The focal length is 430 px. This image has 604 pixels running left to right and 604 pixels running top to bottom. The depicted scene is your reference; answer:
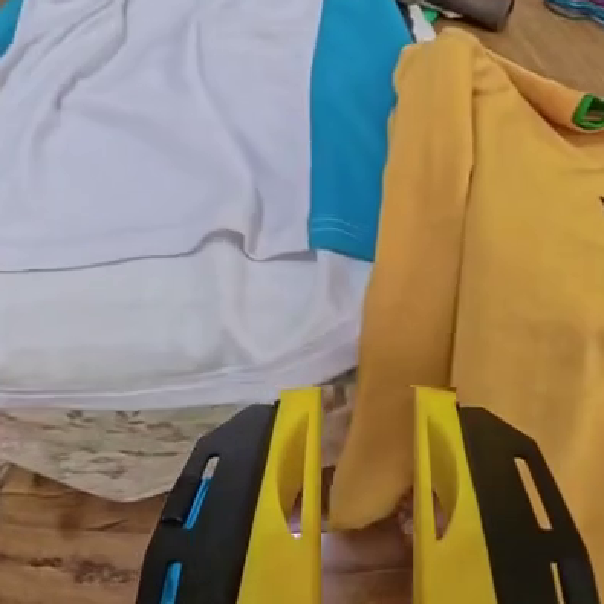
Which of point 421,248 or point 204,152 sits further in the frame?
point 204,152

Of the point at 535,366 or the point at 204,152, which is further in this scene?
the point at 204,152

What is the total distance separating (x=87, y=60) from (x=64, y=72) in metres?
0.02

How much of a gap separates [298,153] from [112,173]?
4.32 inches

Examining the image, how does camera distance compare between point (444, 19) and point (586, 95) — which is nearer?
point (586, 95)

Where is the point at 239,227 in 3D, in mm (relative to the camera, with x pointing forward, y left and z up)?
(216, 31, 37)

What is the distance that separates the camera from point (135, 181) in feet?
0.80

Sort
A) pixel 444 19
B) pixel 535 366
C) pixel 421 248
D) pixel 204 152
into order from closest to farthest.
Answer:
1. pixel 535 366
2. pixel 421 248
3. pixel 204 152
4. pixel 444 19

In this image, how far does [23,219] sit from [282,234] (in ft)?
0.54

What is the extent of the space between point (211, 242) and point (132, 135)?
105 mm

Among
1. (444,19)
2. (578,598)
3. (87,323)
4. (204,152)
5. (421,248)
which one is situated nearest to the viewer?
(578,598)

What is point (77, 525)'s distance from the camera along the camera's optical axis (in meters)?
0.65

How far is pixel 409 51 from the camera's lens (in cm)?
23.2

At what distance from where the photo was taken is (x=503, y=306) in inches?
5.83

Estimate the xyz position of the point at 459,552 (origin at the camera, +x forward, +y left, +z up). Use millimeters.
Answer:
(65, -27, -45)

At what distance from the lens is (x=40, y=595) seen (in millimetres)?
574

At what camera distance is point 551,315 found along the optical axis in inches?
6.06

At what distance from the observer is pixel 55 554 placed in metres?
0.62

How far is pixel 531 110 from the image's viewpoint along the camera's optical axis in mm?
266

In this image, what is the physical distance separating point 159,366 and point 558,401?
0.17 m

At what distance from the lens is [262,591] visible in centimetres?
6.3

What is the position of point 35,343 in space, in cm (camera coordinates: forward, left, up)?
(21.0, 14.2, -1.5)

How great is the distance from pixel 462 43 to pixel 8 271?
0.28 meters
